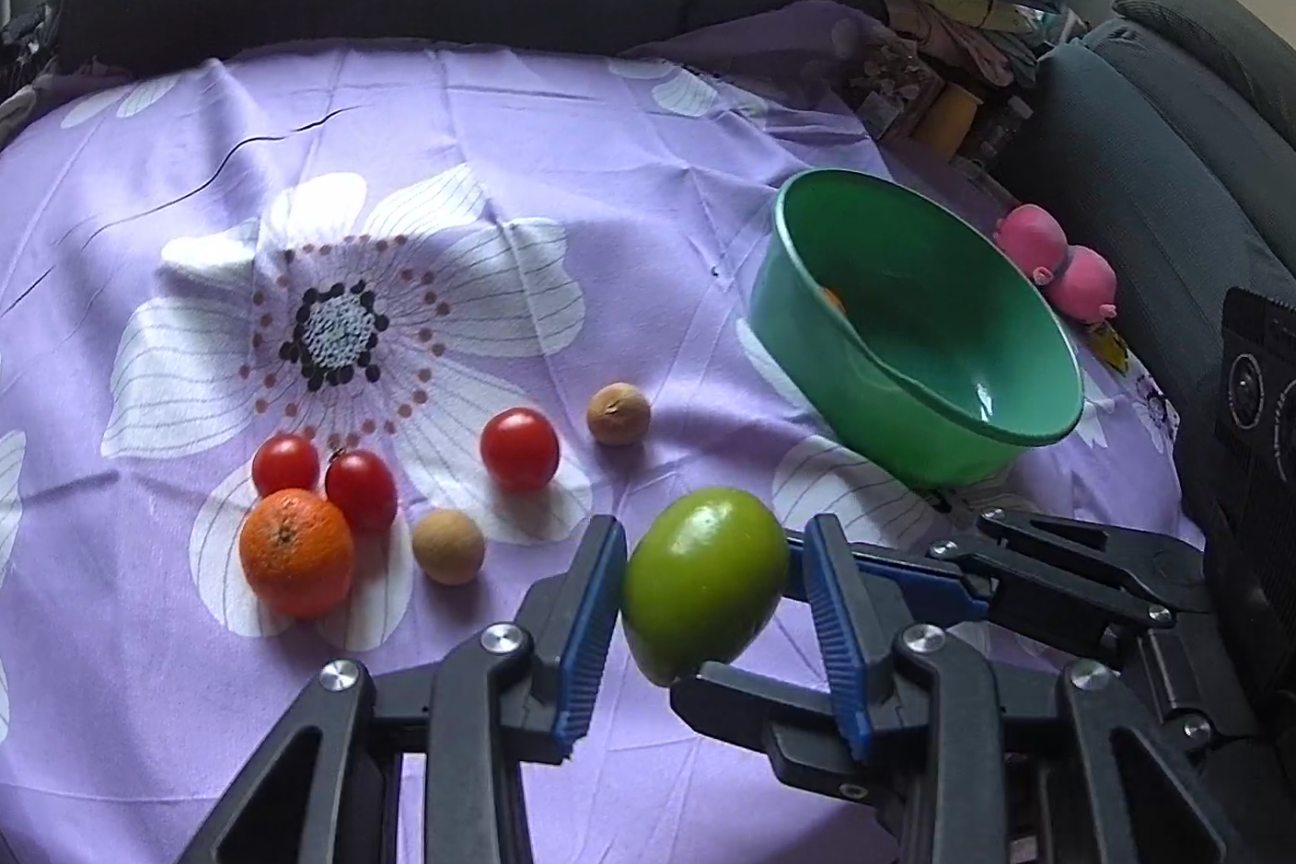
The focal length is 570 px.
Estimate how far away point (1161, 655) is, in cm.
9.1
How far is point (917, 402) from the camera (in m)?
0.219
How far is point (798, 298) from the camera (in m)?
0.248
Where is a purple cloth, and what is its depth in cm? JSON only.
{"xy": [530, 227], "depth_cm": 25.7}
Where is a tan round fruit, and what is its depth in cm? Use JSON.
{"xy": [448, 547], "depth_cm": 16.7}
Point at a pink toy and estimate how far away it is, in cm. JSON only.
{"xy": [1078, 281], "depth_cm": 56.8}
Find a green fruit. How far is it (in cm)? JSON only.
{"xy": [704, 576], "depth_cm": 10.3}
